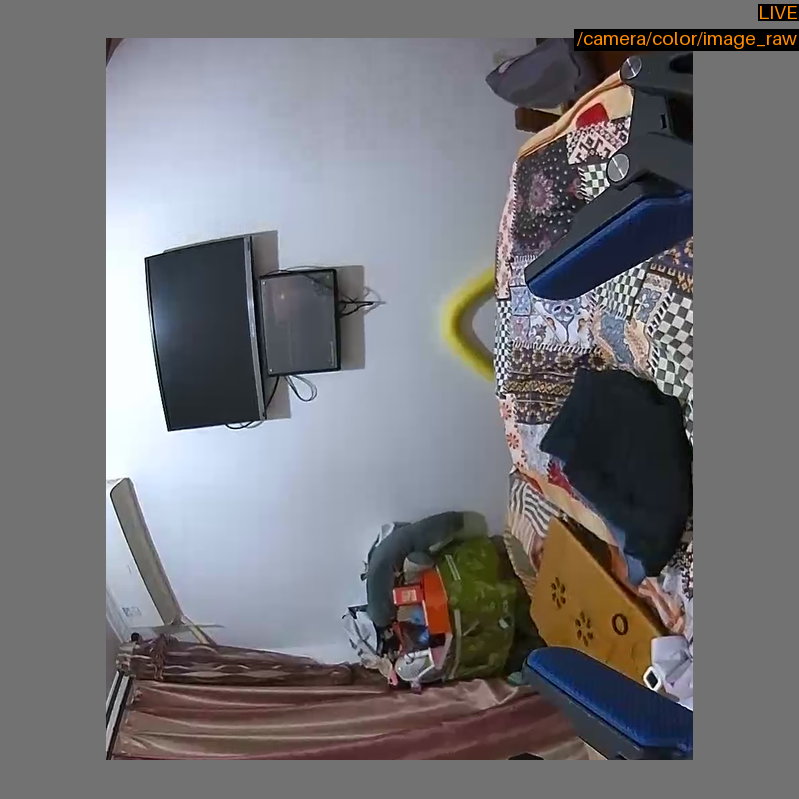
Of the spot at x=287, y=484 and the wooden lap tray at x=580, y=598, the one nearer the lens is the wooden lap tray at x=580, y=598.
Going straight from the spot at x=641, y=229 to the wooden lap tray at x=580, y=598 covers 0.92 meters.
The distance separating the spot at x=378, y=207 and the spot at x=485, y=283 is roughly 0.53 meters.
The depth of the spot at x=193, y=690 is 1.65 meters.
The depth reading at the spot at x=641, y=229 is 0.08 meters.
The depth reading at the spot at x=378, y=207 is 1.54 meters.
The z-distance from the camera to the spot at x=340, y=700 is 1.65 meters.
